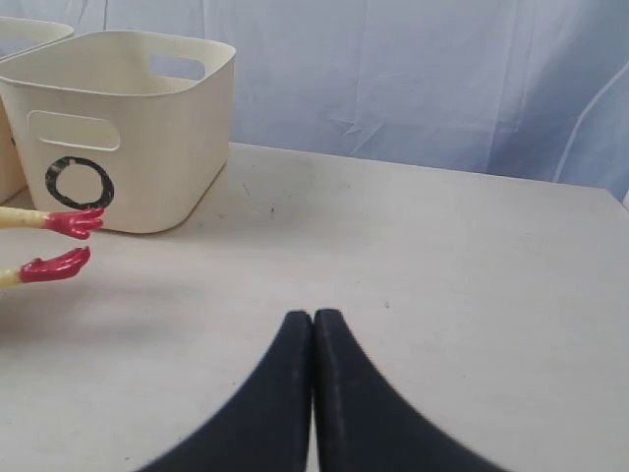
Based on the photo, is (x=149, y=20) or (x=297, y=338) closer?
(x=297, y=338)

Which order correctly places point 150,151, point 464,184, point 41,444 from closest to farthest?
1. point 41,444
2. point 150,151
3. point 464,184

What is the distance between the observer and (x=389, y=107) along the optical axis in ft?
2.506

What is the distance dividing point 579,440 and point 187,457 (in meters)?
0.348

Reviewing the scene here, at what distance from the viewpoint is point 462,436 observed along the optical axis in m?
0.320

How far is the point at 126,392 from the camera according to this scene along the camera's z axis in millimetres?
325

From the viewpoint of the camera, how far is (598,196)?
65.3 cm

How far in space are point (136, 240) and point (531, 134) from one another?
593mm

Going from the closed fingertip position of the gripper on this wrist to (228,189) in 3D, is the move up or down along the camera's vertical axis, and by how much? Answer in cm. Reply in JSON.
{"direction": "up", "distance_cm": 6.3}

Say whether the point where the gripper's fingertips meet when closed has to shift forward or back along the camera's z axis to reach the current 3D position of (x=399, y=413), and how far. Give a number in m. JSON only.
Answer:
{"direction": "back", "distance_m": 0.047}

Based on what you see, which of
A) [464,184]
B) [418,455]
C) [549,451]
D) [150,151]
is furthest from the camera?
[464,184]

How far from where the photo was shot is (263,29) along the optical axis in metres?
0.745

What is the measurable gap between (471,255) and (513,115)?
33.2 cm

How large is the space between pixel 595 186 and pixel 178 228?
2.117 ft

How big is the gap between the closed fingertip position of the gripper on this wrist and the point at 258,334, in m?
0.270

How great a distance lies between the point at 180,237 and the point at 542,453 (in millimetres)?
353

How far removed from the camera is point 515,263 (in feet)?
1.637

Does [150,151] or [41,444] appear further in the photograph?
[150,151]

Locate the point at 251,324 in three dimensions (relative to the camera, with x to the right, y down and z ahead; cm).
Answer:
(-4.9, 8.8, 38.8)

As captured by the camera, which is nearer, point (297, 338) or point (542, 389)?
point (297, 338)

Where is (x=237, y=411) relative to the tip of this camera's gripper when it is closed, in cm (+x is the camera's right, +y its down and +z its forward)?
(-1.1, -0.2, -4.6)

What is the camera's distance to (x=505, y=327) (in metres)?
0.413

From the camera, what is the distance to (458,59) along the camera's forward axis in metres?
0.711

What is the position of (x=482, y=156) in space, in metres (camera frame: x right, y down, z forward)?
(0.270, -0.093, 0.775)

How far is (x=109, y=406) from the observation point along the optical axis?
1.032 feet

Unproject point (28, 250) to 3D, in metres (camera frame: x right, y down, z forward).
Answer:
(-0.258, 0.032, 0.444)

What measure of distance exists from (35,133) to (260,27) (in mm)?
418
